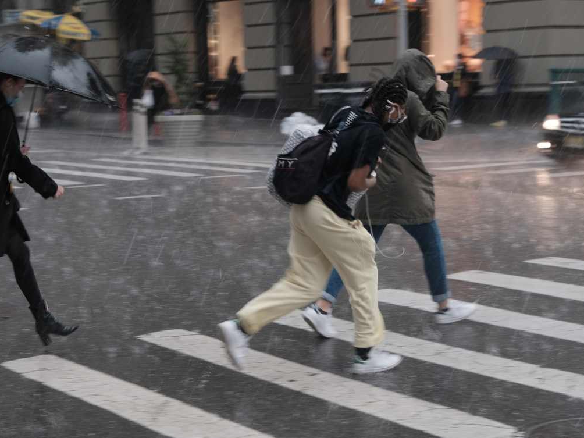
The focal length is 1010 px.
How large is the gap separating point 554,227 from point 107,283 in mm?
4788

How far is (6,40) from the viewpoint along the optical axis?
554cm

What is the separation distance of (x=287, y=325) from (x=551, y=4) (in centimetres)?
1823

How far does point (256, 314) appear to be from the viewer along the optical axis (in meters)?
5.21

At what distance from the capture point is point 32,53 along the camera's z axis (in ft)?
17.8

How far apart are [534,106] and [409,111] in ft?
60.2

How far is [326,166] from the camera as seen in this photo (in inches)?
199

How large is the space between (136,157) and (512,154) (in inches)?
287

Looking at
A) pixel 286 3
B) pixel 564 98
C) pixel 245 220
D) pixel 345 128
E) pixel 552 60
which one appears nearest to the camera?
pixel 345 128

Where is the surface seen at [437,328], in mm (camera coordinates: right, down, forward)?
(902, 680, 6239)

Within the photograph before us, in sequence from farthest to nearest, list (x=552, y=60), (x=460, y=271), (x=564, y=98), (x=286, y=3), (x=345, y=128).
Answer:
(x=286, y=3)
(x=552, y=60)
(x=564, y=98)
(x=460, y=271)
(x=345, y=128)

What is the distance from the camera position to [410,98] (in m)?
5.92

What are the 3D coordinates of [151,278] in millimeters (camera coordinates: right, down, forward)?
(-1111, 469, 7972)

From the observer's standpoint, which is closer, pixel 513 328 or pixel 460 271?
pixel 513 328

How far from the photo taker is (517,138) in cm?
2132

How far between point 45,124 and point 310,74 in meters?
8.55

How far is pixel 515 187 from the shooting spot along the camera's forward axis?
13806 millimetres

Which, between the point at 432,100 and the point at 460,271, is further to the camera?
the point at 460,271

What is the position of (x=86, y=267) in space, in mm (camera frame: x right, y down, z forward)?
(-1720, 405, 8452)

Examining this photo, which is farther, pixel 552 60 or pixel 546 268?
pixel 552 60

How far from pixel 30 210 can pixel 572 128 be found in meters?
8.96

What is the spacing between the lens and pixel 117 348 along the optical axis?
5.86 m

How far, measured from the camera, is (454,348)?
576cm
